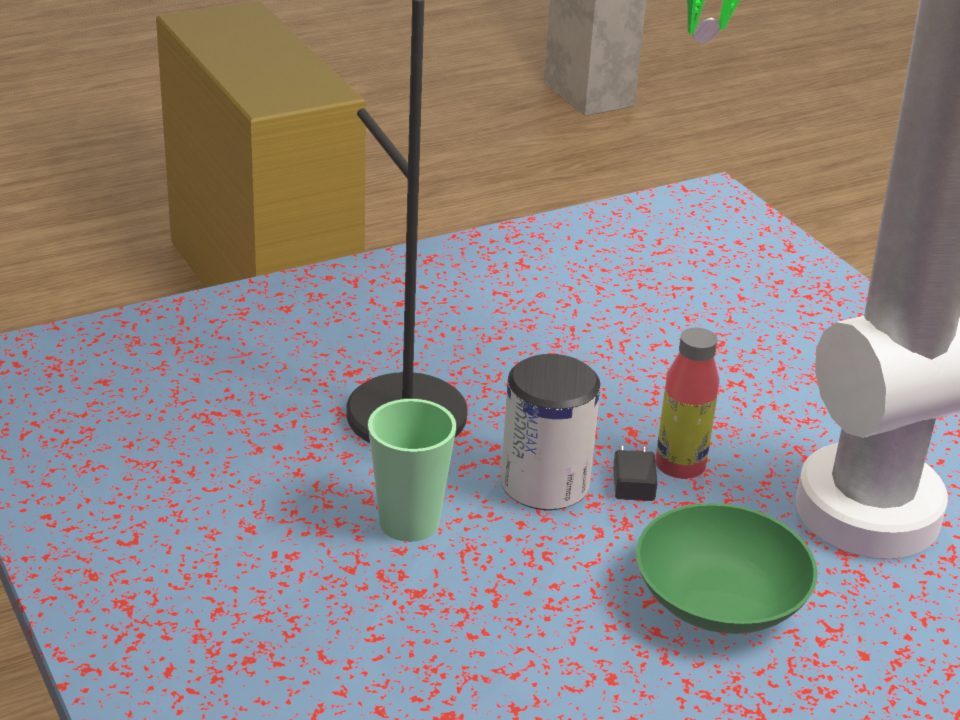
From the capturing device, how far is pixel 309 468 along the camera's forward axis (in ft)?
4.47

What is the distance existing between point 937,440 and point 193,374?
0.66 meters

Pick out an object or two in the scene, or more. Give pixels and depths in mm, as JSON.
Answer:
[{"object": "coin", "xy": [706, 30], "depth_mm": 1426}, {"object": "cup", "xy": [410, 470], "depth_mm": 1241}]

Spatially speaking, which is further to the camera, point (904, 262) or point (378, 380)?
point (378, 380)

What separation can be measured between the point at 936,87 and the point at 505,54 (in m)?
2.69

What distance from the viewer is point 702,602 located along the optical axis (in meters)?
1.24

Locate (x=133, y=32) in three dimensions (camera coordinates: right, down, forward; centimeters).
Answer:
(-79.6, -75.3, 374.8)

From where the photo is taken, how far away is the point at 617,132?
11.281 feet

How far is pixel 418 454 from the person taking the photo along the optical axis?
48.45 inches

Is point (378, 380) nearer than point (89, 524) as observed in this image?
No

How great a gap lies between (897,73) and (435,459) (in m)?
2.81

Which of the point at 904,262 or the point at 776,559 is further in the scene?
the point at 776,559

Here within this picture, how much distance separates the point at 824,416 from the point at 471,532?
36.2cm

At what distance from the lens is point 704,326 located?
157.4 cm

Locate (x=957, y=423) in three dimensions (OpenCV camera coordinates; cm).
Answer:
(42.8, 5.7, 146.0)

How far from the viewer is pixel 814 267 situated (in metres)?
1.68

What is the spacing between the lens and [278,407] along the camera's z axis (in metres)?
1.43

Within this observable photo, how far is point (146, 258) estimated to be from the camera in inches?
115.17
